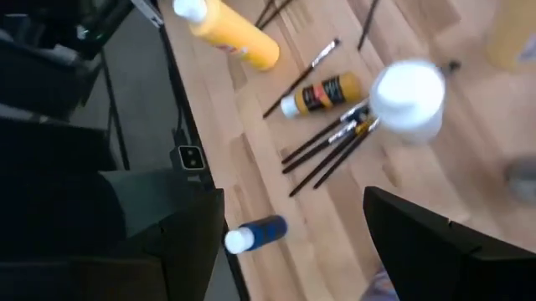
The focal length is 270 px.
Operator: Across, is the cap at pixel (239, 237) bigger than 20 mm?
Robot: yes
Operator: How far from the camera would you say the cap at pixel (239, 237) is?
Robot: 309 mm
